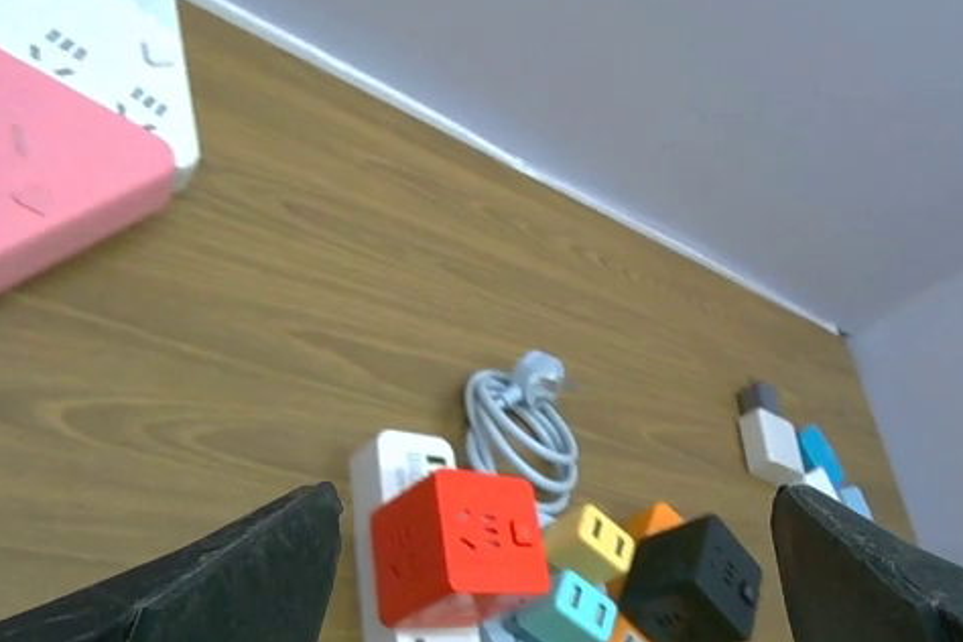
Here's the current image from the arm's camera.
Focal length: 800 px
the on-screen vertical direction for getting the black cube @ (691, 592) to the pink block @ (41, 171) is up
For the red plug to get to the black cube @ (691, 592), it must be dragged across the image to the right.
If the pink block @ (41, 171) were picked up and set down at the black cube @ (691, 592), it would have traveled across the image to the right.
